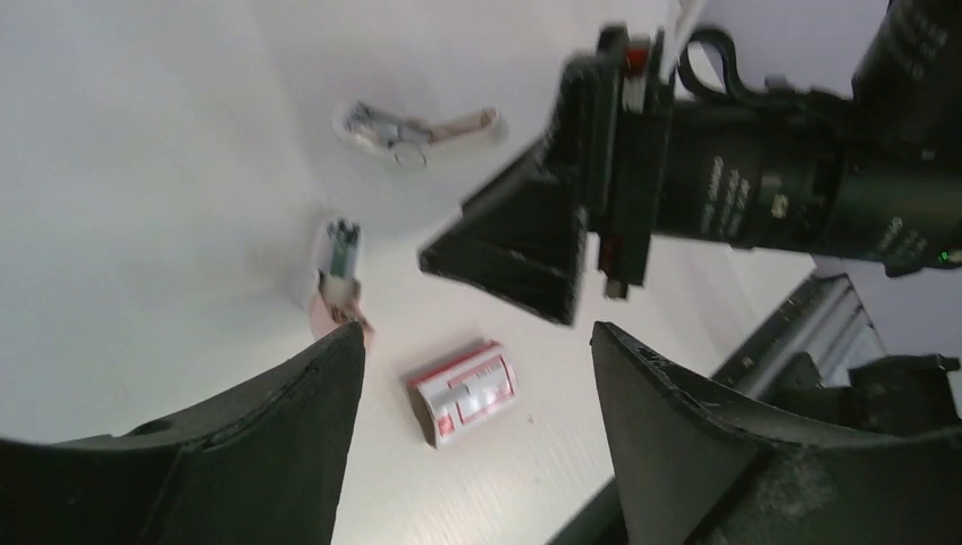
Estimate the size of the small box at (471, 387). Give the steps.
Actual size ≈ 6.6 cm
Opposite edges: (417, 415), (511, 368)
Size in the image = √((511 − 417)² + (415 − 368)²) = 105 px
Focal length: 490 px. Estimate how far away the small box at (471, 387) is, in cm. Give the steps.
Distance from the camera = focal length × actual size ÷ size in the image = 490 × 6.6 ÷ 105 = 30.8 cm
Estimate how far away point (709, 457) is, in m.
0.073
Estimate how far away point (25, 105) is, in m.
0.228
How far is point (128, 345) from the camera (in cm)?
22.1
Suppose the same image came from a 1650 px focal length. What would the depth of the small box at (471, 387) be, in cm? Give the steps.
Distance from the camera = focal length × actual size ÷ size in the image = 1650 × 6.6 ÷ 105 = 103.7 cm
